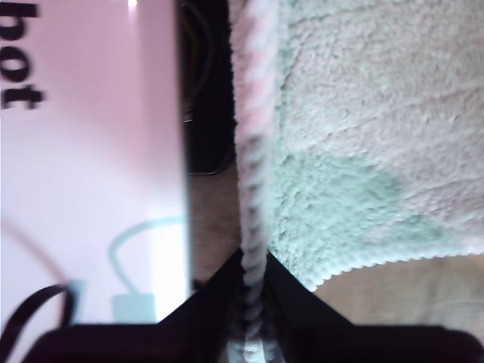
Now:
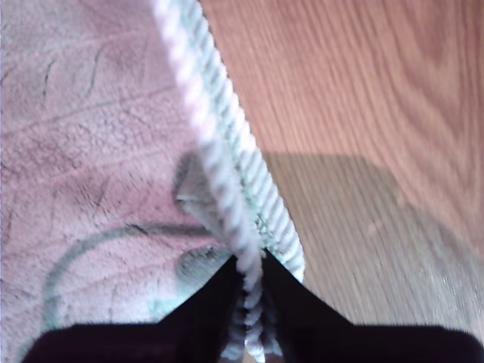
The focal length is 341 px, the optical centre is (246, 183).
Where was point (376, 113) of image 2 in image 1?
out of view
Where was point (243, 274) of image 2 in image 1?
on the gripper
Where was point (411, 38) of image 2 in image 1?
out of view
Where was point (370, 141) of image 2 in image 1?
out of view
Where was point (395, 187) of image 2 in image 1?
out of view
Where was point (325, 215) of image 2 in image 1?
out of view
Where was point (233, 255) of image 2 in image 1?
on the gripper
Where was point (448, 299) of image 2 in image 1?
out of view
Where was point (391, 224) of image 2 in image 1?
out of view
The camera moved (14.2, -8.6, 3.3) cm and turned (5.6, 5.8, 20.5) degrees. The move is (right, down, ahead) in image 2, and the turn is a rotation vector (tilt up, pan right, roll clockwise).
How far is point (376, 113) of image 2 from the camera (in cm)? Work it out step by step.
Same point in image 1: out of view, so can't triangulate
Estimated depth ≈ 15.4 cm
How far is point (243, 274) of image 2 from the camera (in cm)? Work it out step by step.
Same point in image 1: it moves with the camera, so can't triangulate
Estimated depth ≈ 10.6 cm
